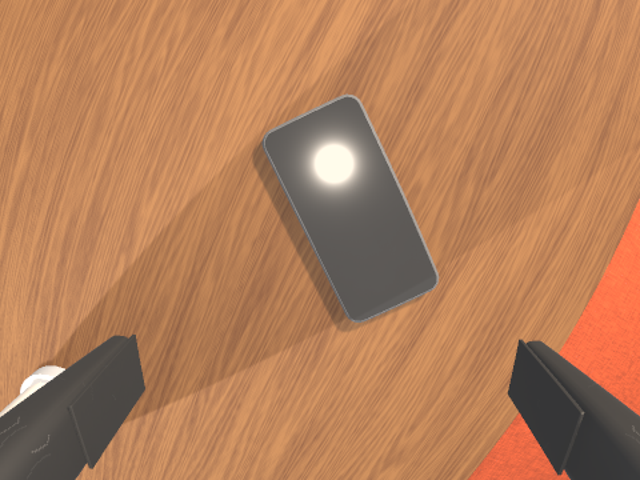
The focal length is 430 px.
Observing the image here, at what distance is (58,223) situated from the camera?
0.994 ft

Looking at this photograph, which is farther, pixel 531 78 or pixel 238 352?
pixel 238 352

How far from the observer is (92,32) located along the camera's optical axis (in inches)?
10.68

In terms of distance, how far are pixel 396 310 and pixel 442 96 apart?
0.16m

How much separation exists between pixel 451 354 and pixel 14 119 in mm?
403

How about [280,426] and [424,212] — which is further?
[280,426]

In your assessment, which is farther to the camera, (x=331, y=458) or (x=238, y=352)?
(x=331, y=458)

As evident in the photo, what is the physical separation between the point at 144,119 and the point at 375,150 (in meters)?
0.17

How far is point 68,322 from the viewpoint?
0.32 metres

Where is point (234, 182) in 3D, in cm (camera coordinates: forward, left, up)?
(29.5, 6.0, 4.0)

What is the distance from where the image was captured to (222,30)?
0.27m

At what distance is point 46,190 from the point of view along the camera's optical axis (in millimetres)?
297

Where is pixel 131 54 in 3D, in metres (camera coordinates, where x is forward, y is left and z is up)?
(0.275, 0.138, 0.135)

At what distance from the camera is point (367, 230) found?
0.958 ft

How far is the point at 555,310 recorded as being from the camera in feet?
1.02

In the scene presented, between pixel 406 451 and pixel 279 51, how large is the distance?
335 mm

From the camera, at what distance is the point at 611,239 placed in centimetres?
29.8
